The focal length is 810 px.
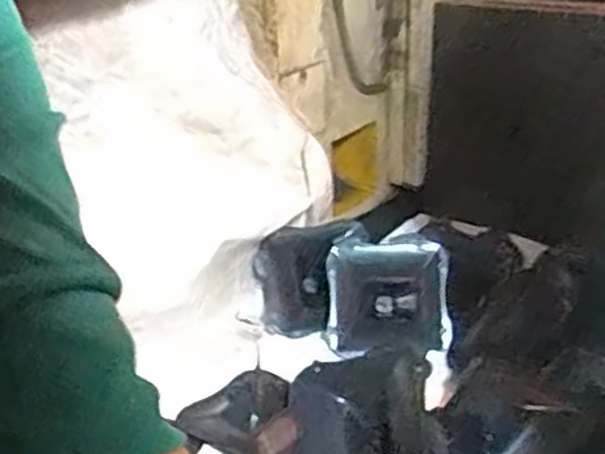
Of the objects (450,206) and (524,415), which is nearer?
(524,415)

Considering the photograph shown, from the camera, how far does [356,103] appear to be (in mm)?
1493

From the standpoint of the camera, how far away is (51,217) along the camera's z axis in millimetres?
287

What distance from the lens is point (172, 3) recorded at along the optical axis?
1.34 metres

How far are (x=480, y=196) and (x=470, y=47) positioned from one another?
27.4 cm

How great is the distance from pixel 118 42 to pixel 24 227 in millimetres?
1093

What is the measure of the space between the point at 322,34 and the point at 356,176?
35.6 centimetres

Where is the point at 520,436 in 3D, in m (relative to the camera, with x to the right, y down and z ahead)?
(0.259, 0.251, 0.982)

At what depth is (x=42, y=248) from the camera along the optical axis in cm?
27.6

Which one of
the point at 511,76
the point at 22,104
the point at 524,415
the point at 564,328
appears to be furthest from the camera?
the point at 511,76

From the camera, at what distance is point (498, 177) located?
1560 millimetres

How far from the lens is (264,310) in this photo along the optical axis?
1347 mm

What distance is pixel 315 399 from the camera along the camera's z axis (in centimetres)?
105.1

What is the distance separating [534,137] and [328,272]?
1.589ft

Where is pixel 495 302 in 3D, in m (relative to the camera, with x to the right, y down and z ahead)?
(0.303, 0.121, 1.310)

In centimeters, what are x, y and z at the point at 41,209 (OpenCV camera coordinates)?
(-9.4, -0.6, 28.6)

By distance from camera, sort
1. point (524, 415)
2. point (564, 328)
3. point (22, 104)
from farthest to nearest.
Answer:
point (564, 328) → point (524, 415) → point (22, 104)

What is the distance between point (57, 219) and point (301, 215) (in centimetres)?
104.4

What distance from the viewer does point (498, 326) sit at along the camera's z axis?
1.29m

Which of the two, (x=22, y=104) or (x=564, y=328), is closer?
(x=22, y=104)

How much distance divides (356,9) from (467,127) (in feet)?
1.05

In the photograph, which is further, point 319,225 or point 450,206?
point 450,206

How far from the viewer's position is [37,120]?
310mm
